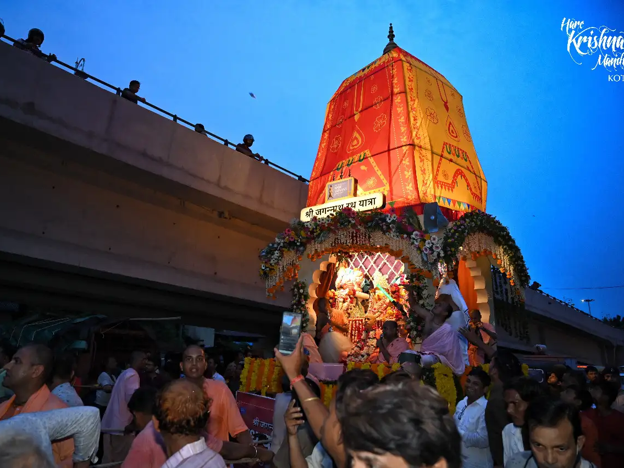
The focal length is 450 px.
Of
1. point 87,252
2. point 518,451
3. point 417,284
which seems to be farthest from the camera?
point 87,252

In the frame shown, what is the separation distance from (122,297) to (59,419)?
1147 cm

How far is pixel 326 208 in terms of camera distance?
388 inches

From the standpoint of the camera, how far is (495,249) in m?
9.16

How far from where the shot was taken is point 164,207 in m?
12.5

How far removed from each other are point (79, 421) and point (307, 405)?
104cm

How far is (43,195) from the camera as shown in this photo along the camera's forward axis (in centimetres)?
1014

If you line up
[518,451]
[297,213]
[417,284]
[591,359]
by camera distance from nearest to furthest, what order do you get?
[518,451] < [417,284] < [297,213] < [591,359]

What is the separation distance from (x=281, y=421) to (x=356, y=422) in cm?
266

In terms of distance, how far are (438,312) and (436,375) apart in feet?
4.30

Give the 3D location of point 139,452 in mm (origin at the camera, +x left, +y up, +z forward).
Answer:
(1012, -1278, 2612)

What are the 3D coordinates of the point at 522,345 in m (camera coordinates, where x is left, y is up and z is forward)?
(-11.52, -6.11, 25.09)

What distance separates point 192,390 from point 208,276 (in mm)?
11226

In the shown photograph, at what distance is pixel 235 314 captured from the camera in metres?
15.2

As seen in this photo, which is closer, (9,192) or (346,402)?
(346,402)

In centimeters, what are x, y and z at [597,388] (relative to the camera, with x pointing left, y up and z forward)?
(-278, -151, 449)

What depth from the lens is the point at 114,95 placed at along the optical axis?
1017 centimetres

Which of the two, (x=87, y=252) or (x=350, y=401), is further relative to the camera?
(x=87, y=252)

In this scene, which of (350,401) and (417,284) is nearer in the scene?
(350,401)

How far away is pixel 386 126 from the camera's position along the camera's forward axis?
1079 centimetres

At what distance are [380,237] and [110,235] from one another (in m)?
6.91

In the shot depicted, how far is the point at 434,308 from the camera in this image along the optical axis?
24.1 feet

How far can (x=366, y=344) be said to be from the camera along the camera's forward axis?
33.2 feet
